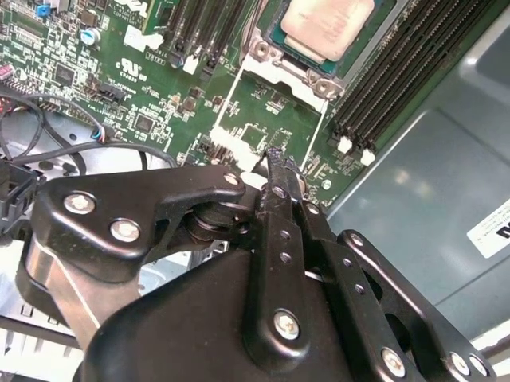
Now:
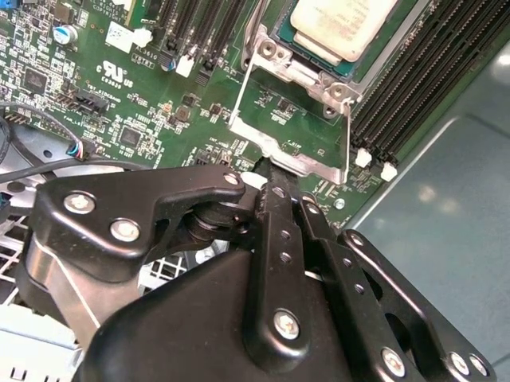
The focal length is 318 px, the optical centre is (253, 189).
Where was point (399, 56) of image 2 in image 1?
[377, 56]
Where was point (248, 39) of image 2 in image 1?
[244, 41]
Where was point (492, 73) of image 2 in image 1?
[459, 72]
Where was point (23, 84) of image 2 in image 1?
[54, 78]
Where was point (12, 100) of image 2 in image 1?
[45, 91]
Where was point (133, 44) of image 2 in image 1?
[147, 46]
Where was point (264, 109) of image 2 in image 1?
[260, 101]
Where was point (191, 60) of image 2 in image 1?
[196, 59]
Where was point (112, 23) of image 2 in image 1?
[129, 26]
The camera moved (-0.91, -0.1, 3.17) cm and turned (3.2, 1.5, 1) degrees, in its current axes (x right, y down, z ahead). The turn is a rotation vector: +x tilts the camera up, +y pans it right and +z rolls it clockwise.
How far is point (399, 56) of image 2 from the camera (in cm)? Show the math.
Same point in image 1: (377, 56)
Lens distortion: small
Without the rotation = (377, 56) rotated by (-3.2, -1.5, -1) degrees = (363, 76)
Disparity in x = 363 - 399 = -36 px
Pixels from centre = 363 - 253 = 110 px
Depth = (focal length × move right - pixels from centre × move ahead) / disparity = (318 × (-0.91) - 110 × 3.17) / (-36) = (-289.38 - 348.7) / (-36) = -638.08 / (-36) = 17.7 cm
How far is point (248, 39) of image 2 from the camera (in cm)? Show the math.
Same point in image 1: (244, 41)
Lens distortion: small
Without the rotation = (244, 41) rotated by (-3.2, -1.5, -1) degrees = (234, 62)
Disparity in y = 62 - 39 = 23 px
Pixels from centre = 62 - 189 = -127 px
Depth = (focal length × move down - pixels from centre × move ahead) / disparity = (318 × (-0.1) - (-127) × 3.17) / 23 = (-31.8 - (-402.59)) / 23 = 370.79 / 23 = 16.1 cm
